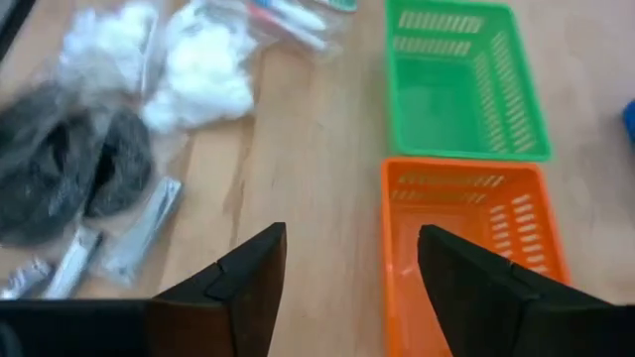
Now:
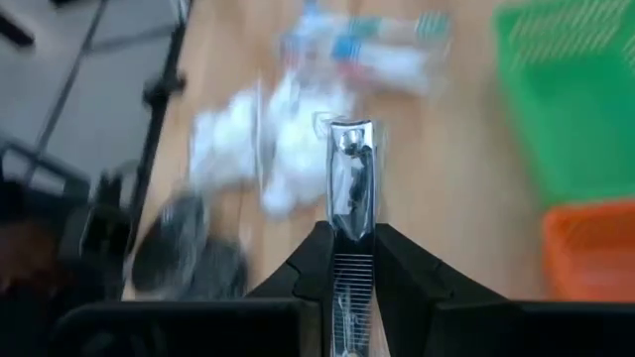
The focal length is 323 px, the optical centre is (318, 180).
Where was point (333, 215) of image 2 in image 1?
moved
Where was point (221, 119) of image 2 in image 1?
[108, 20]
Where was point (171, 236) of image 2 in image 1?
[16, 131]
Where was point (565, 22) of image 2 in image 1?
[437, 25]
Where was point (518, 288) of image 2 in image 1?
[356, 225]
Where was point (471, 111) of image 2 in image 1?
[355, 80]
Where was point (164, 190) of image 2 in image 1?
[17, 82]
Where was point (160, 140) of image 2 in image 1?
[21, 25]
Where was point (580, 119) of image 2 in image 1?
[431, 106]
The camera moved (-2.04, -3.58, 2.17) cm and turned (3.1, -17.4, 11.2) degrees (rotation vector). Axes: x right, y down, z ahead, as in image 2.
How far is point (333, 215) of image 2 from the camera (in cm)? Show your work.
Same point in image 1: it moved, so can't triangulate
Depth ≈ 10.0 cm
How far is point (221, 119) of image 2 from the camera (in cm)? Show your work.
Same point in image 1: (108, 20)
Lens distortion: small
With the camera's turn undone = (108, 20) rotated by (-3.1, 17.4, -11.2) degrees = (210, 89)
Parallax in y = 89 − 119 = -30 px
Pixels from centre = 89 − 180 = -91 px
Depth = (focal length × move down − pixels from centre × move ahead) / parallax = (323 × (-3.58) − (-91) × 2.17) / (-30) = (-1156.34 − (-197.47)) / (-30) = -958.87 / (-30) = 32.0 cm
